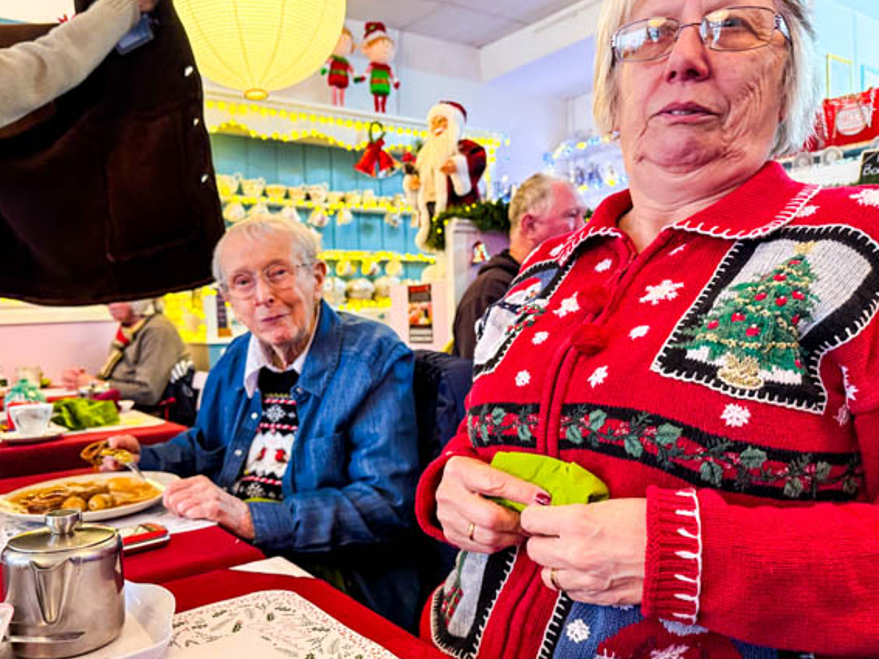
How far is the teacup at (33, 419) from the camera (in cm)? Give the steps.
Edges: (7, 413), (52, 413)
Real span ~ 14.3 cm
Span in pixels = 52 - 7 = 45 px
Focal length ~ 680 px
Depth = focal length * real span / span in pixels = 680 * 14.3 / 45 = 216.1 cm
